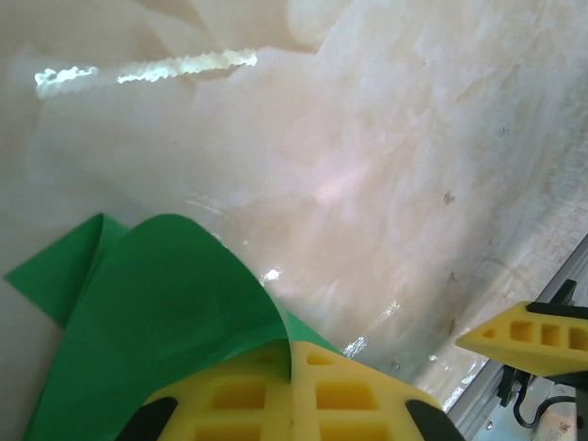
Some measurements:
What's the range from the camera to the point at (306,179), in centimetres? Roughly 10.3 cm
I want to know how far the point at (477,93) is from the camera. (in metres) Roughly 0.156 m
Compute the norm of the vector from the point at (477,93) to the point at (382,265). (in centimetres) Roughly 8.3 cm
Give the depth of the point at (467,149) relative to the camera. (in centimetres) Roughly 16.5 cm
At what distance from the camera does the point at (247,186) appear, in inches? Roughly 3.5 in
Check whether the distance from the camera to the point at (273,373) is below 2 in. No
